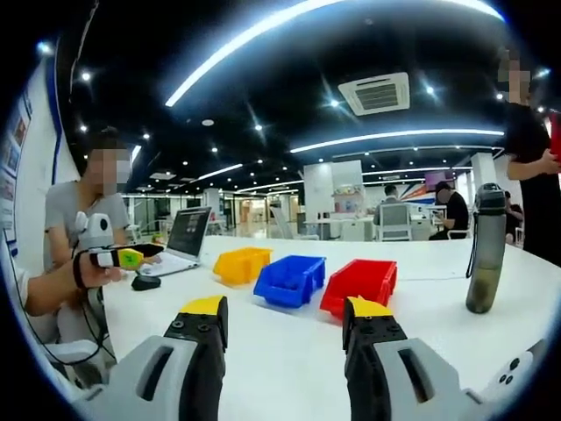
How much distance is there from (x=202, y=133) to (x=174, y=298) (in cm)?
376.2

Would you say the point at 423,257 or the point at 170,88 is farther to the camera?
the point at 170,88

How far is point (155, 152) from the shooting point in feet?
11.804

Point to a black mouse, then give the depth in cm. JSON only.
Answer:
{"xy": [145, 282], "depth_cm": 38.8}

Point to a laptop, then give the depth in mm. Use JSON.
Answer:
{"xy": [186, 234], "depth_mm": 772}

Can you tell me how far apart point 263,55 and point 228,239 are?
6.816ft

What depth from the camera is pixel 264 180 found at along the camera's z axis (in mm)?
4987

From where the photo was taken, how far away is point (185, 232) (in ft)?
2.559

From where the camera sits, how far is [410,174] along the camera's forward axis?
4815mm

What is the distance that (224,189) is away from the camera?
4.946 meters

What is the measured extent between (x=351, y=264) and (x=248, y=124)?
11.223 ft

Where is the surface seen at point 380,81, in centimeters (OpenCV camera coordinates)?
(116.7, -159.7, 159.4)

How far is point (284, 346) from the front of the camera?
229 millimetres

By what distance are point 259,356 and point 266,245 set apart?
962mm

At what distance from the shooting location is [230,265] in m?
0.514

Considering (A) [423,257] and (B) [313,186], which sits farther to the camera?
(B) [313,186]

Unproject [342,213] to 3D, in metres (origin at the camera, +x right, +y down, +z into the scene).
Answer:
(1.300, 0.027, 4.047)

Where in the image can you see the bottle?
(485, 254)

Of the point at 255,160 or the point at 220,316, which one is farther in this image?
the point at 255,160

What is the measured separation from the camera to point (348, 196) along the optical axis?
4035 mm
